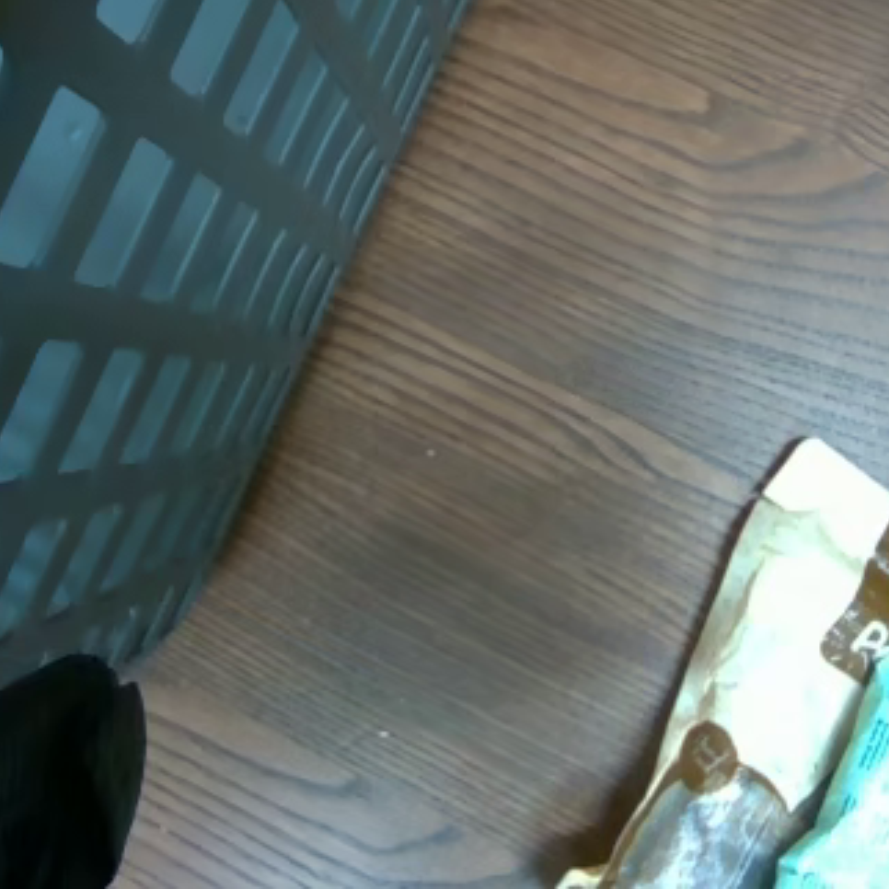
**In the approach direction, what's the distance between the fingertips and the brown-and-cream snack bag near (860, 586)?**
~7.0 inches

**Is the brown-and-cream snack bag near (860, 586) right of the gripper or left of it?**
right

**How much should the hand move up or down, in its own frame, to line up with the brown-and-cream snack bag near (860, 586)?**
down 4.8 inches

